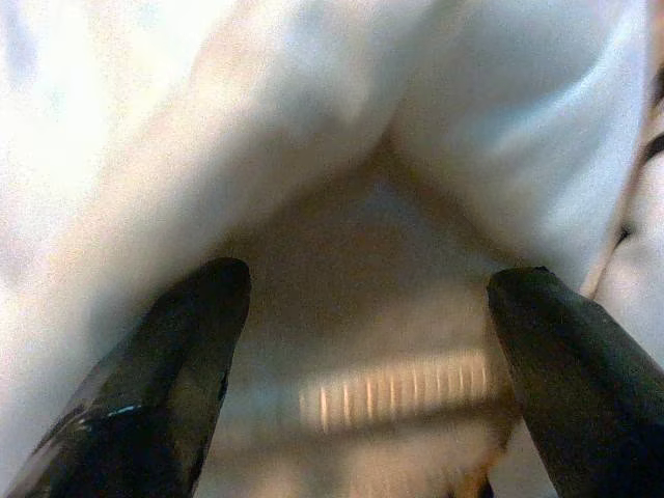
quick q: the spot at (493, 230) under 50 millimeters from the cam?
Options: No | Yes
No

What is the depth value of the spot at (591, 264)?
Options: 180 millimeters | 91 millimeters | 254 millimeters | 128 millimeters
91 millimeters

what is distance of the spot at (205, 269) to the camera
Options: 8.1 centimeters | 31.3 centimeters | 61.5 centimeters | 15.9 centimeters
8.1 centimeters

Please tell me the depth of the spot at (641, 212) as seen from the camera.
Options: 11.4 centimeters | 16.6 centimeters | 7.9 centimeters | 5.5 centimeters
7.9 centimeters

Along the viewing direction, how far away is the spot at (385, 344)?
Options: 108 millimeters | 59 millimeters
108 millimeters

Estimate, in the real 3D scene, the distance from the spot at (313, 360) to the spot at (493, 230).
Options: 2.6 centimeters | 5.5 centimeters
5.5 centimeters

